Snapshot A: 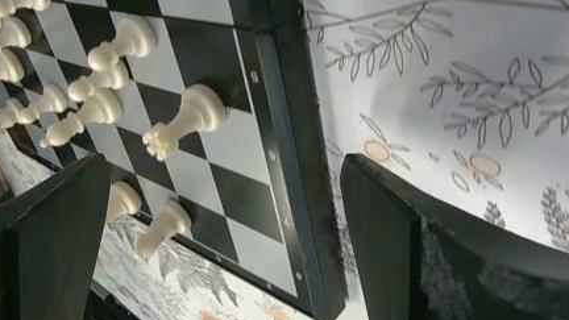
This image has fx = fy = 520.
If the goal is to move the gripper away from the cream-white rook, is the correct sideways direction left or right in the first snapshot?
Right
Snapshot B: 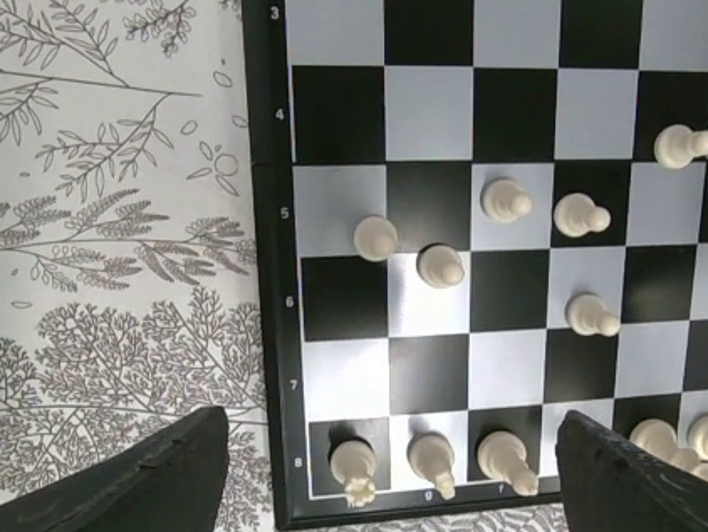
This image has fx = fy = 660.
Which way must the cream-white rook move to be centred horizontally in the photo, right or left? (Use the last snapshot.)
Left
